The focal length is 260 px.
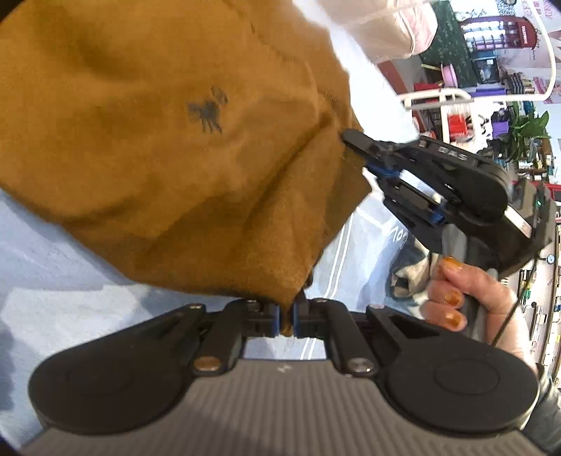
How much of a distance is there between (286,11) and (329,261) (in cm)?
24.0

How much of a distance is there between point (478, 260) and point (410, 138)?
0.289m

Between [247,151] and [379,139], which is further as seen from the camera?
[379,139]

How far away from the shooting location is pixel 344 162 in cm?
19.9

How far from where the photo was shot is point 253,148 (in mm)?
158

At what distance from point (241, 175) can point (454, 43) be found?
12.312ft

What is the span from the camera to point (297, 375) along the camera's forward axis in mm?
56

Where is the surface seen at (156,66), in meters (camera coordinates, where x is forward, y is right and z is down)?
(0.103, -0.064, -0.079)

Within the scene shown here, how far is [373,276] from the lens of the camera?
321 mm

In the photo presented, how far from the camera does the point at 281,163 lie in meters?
0.172

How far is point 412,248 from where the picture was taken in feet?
1.134

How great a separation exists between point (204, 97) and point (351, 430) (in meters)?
0.149

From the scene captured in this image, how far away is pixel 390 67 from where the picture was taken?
187.2 centimetres

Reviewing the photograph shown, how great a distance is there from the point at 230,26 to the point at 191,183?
0.109m

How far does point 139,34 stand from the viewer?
91 millimetres

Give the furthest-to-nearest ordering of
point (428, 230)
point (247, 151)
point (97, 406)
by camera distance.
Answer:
1. point (428, 230)
2. point (247, 151)
3. point (97, 406)

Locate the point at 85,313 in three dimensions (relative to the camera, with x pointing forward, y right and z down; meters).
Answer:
(0.101, -0.102, 0.046)

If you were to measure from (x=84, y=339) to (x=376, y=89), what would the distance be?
1.362 ft

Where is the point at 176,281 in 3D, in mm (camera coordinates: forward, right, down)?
(121, -53, 28)

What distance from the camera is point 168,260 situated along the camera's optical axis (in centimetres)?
11.8

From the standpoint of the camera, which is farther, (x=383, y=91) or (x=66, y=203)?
(x=383, y=91)

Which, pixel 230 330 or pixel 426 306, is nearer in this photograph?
pixel 230 330

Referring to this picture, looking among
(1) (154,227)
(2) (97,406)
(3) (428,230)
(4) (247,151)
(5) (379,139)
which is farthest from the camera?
(5) (379,139)
